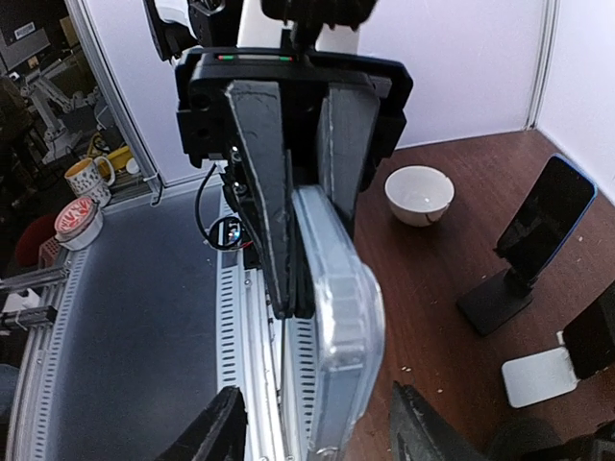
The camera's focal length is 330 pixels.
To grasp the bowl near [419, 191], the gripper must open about 11.3 cm.
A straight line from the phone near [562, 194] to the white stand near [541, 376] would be 24.0 cm long.
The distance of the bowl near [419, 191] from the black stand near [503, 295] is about 23.7 cm.
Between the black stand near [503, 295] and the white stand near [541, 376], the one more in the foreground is the white stand.
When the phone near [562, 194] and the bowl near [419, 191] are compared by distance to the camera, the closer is the phone.
